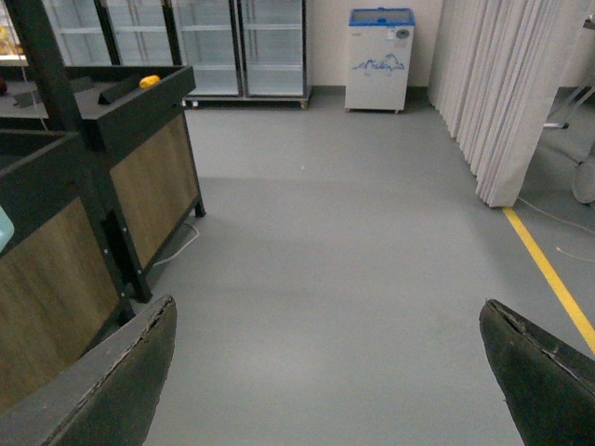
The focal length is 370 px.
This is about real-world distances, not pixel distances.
What's the straight distance from pixel x=106, y=410 over to pixel x=76, y=376?
Answer:
Around 8 mm.
Of pixel x=27, y=432 and pixel x=59, y=214, which is a longer way from the camera?
Answer:
I'd go with pixel x=59, y=214.
Pixel x=106, y=410 — depth?
Answer:
Estimated at 69 mm.
Is pixel x=85, y=206 or is pixel x=76, y=376 the farther one from the camera?
Answer:
Pixel x=85, y=206, I'd say.
How far does the camera sit from pixel x=496, y=368?
Answer:
Roughly 91 mm.
Give me the range from the camera to pixel x=512, y=327.
Answer:
Roughly 86 mm.
